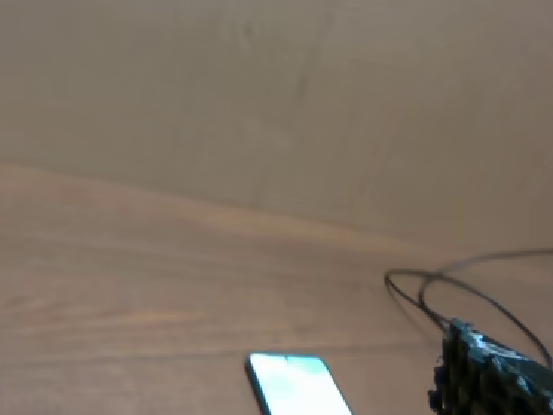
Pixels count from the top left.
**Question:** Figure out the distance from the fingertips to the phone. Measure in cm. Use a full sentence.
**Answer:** From the end effector fingertips to the phone it is 31.3cm.

